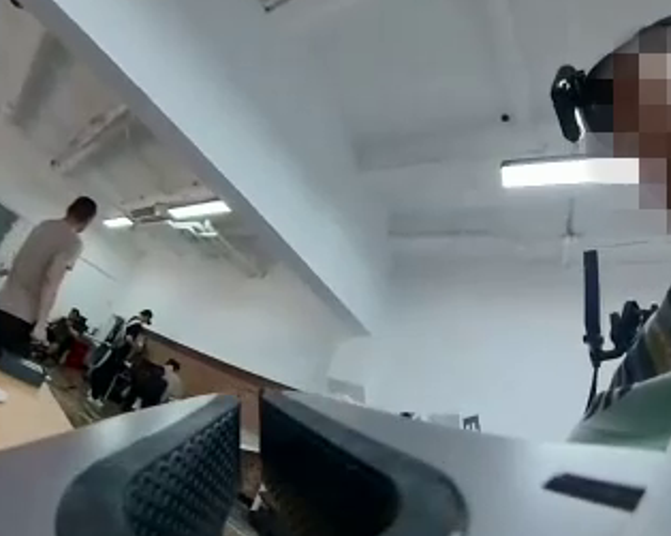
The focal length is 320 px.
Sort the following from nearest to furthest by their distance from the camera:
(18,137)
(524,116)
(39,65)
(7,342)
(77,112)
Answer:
1. (7,342)
2. (524,116)
3. (39,65)
4. (77,112)
5. (18,137)

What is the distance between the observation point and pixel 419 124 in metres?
2.520

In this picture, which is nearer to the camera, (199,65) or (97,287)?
(199,65)

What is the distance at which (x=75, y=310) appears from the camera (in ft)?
15.719

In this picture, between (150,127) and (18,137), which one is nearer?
(150,127)

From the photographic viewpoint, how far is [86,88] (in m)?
2.877

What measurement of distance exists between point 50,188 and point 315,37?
6.262 metres

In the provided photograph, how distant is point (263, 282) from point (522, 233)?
3.219 meters

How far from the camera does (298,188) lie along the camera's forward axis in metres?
2.171

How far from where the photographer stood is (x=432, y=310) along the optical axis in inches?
130.58

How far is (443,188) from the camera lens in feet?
9.618

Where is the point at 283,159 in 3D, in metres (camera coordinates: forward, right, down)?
(2.023, -0.323, -0.713)

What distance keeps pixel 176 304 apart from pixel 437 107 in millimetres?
4853

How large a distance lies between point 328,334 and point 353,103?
98.24 inches

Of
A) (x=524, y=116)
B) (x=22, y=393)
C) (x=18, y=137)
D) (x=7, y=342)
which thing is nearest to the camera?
(x=22, y=393)

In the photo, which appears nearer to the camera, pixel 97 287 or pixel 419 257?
pixel 419 257

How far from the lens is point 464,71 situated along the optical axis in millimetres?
2033

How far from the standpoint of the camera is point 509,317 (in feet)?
9.809

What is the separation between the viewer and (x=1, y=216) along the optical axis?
14.998 feet

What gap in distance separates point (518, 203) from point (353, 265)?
5.105 ft

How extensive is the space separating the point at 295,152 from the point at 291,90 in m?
0.459

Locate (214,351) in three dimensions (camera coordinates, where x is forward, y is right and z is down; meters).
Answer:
(4.347, -1.661, 1.228)

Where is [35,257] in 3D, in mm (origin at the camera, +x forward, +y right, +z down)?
(1424, -1797, -16)
